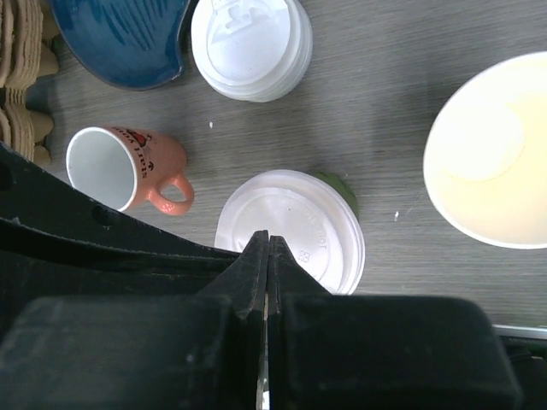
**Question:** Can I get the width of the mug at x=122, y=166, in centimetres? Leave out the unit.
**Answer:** 6.3

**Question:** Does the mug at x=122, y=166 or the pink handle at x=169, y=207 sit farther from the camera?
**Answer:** mug

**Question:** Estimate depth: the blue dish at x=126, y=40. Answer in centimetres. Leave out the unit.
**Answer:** 29.6

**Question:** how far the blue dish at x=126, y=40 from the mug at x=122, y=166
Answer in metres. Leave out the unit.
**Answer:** 0.113

